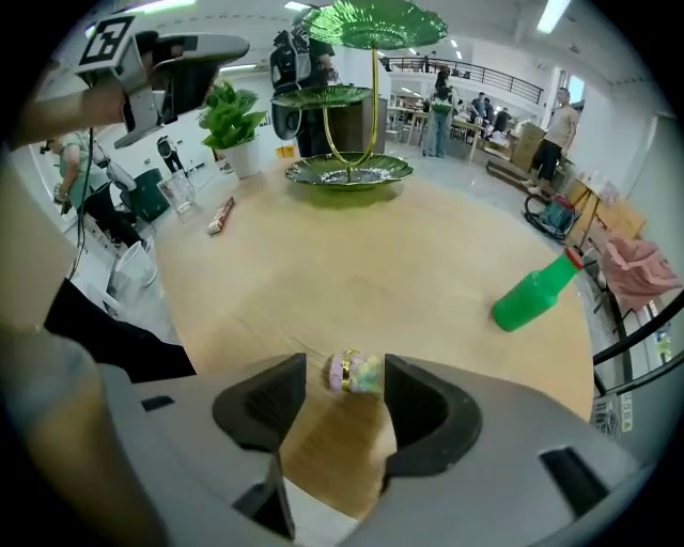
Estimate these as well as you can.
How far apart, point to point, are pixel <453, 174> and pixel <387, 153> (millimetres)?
About 1106 millimetres.
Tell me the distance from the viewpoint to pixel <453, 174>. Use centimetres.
About 168.7 centimetres.
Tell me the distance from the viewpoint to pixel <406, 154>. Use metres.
About 2.202 metres.
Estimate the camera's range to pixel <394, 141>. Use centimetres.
About 302.3 centimetres.
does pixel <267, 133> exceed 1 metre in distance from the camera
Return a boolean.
True
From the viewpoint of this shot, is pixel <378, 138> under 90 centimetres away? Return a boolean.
False
